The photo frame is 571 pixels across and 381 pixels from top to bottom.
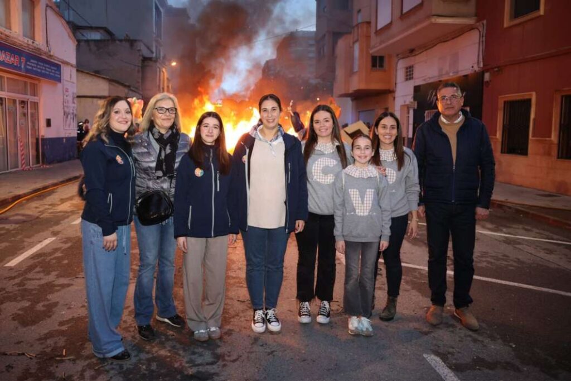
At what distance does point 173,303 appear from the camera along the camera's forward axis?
4.34 m

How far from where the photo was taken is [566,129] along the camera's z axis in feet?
41.2

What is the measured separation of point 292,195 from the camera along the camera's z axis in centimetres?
415

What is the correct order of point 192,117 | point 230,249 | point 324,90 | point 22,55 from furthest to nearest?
point 324,90 > point 192,117 > point 22,55 > point 230,249

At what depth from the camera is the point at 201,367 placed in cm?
350

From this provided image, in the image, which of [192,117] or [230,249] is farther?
[192,117]

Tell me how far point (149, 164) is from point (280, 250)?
1.42 metres

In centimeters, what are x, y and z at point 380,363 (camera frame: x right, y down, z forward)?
(75, 137, 358)

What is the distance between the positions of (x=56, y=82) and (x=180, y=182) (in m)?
18.8

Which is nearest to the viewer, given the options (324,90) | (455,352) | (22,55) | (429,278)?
(455,352)

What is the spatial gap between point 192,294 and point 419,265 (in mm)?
3569

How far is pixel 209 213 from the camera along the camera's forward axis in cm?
393

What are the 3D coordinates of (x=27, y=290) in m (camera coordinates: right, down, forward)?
(-2.93, 1.14, 5.13)

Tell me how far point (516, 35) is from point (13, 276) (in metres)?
14.7

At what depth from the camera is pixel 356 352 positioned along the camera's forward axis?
12.4ft

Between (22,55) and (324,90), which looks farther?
(324,90)

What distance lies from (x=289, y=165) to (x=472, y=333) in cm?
229

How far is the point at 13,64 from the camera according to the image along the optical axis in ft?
51.5

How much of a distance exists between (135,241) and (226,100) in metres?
61.8

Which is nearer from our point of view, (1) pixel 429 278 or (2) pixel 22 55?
(1) pixel 429 278

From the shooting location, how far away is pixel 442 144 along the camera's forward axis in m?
4.45

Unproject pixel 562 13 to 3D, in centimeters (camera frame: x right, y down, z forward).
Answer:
(748, -477, 1220)

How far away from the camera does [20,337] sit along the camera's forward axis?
13.0 feet
